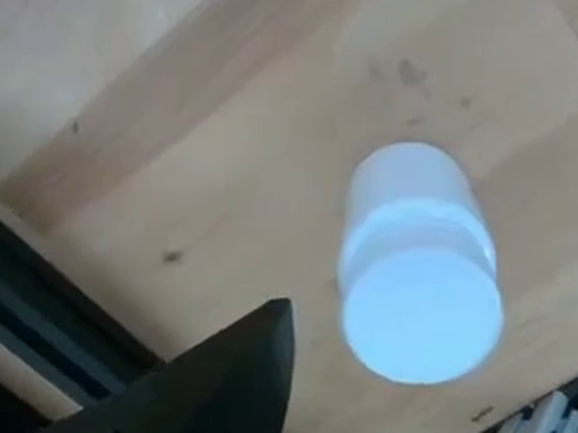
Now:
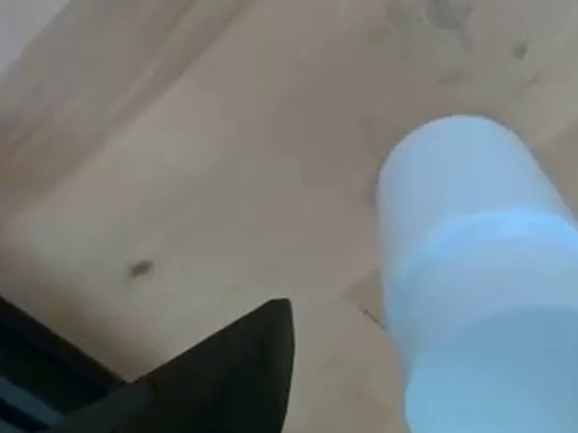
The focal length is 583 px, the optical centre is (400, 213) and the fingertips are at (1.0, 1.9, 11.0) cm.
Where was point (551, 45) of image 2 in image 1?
[489, 99]
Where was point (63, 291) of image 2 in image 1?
[111, 274]
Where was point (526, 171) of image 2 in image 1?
[455, 186]
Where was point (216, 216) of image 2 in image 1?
[233, 217]
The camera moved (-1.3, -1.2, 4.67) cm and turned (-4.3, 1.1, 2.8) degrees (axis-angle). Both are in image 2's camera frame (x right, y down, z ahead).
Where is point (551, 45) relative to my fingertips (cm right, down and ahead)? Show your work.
Match in image 1: (489, 99)
Lens distortion: small
Corrected for the turn = (489, 99) rotated by (4.3, -1.1, -2.8) degrees = (472, 49)
Shift in x = 472 − 551 = -79 px
Pixels from centre = 472 − 400 = 72 px
Depth = (focal length × move right − pixels from centre × move ahead) ÷ shift = (583 × (-1.3) − 72 × 4.67) ÷ (-79) = (-757.9 − 336.24) ÷ (-79) = -1094.14 ÷ (-79) = 13.8 cm
Right of the camera = (x − centre x) × depth ÷ focal length = (551 − 400) × 13.8 ÷ 583 = 3.6 cm
Down from the camera = (y − centre y) × depth ÷ focal length = (45 − 213) × 13.8 ÷ 583 = -4.0 cm
Offset = (right, down, depth) − fingertips = (3.6, -4.0, 13.8) − (1.0, 1.9, 11.0) = (2.6, -5.9, 2.8) cm
Between the fingers? no
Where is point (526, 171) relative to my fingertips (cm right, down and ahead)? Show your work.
Match in image 1: (455, 186)
Lens distortion: small
Corrected for the turn = (455, 186) rotated by (4.3, -1.1, -2.8) degrees = (442, 140)
Shift in x = 442 − 526 = -84 px
Pixels from centre = 442 − 400 = 42 px
Depth = (focal length × move right − pixels from centre × move ahead) ÷ shift = (583 × (-1.3) − 42 × 4.67) ÷ (-84) = (-757.9 − 196.14) ÷ (-84) = -954.04 ÷ (-84) = 11.4 cm
Right of the camera = (x − centre x) × depth ÷ focal length = (526 − 400) × 11.4 ÷ 583 = 2.5 cm
Down from the camera = (y − centre y) × depth ÷ focal length = (171 − 213) × 11.4 ÷ 583 = -0.8 cm
Offset = (right, down, depth) − fingertips = (2.5, -0.8, 11.4) − (1.0, 1.9, 11.0) = (1.5, -2.7, 0.4) cm
Between the fingers? no
